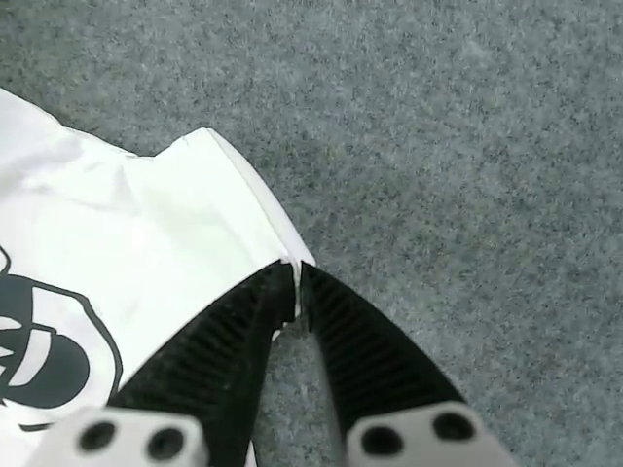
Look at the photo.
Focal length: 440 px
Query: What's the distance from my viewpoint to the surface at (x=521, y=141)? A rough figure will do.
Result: 24 centimetres, roughly.
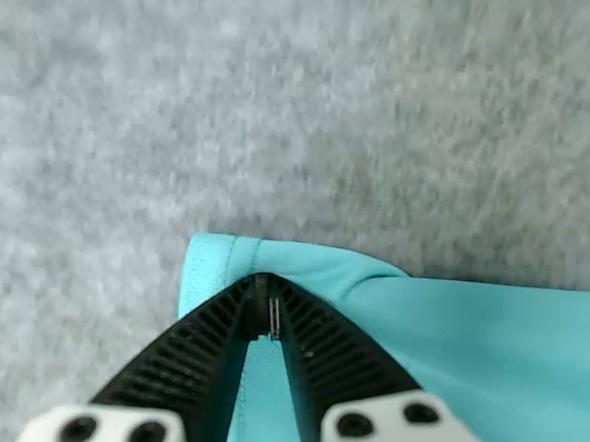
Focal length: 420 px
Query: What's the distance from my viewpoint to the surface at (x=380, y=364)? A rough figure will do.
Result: 9 centimetres, roughly.
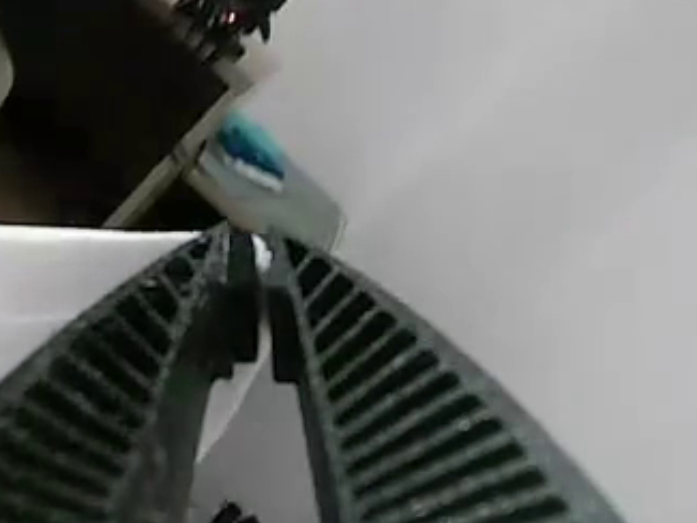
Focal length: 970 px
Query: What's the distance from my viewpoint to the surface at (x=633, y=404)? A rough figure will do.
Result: 105 centimetres, roughly.
